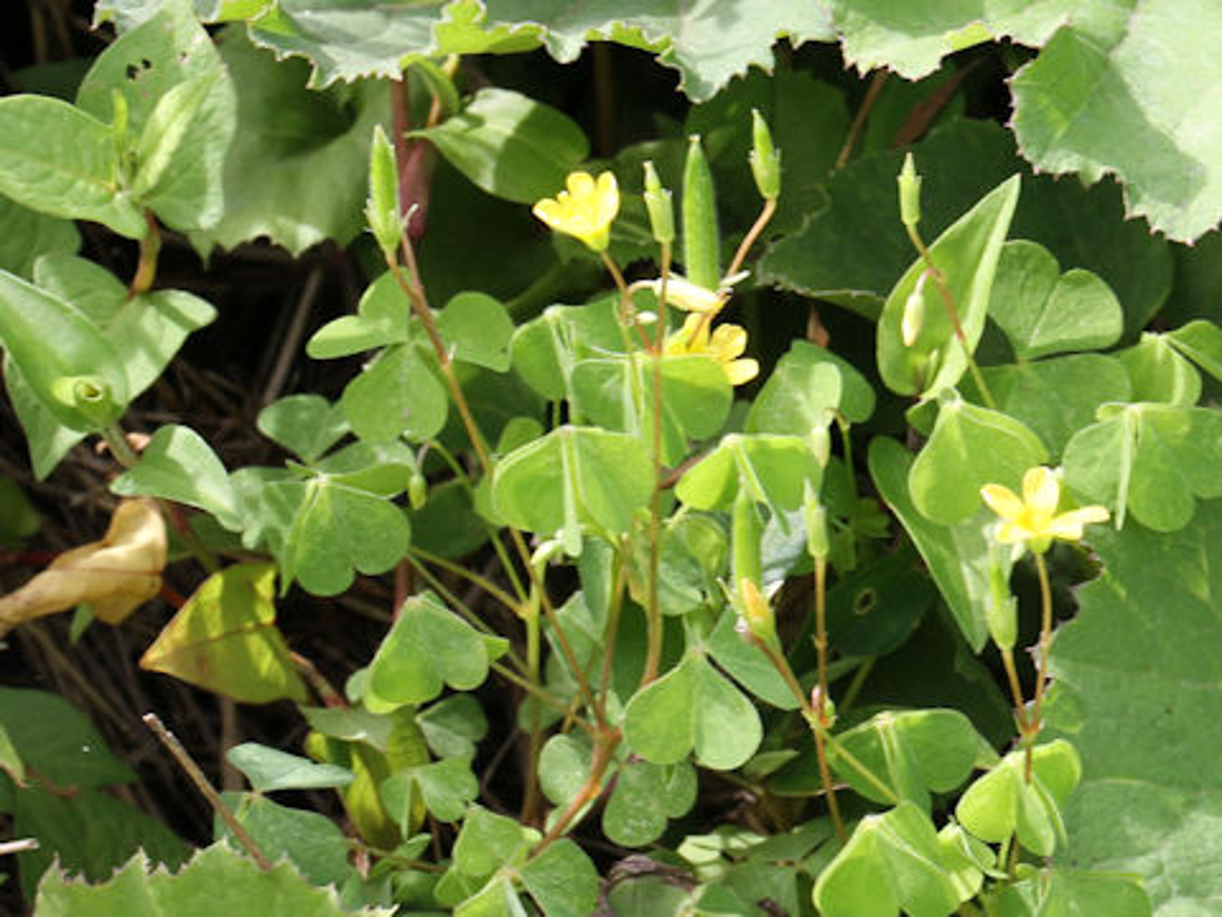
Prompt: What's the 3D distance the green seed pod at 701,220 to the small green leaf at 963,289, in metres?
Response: 0.028 m

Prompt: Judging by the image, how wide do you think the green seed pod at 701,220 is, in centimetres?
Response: 0.3 cm

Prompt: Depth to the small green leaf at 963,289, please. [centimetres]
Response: 26.1 cm

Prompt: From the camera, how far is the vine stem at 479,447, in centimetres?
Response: 25.9 cm

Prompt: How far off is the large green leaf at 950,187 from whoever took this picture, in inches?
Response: 11.7 in

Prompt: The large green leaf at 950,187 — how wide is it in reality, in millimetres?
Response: 44 mm

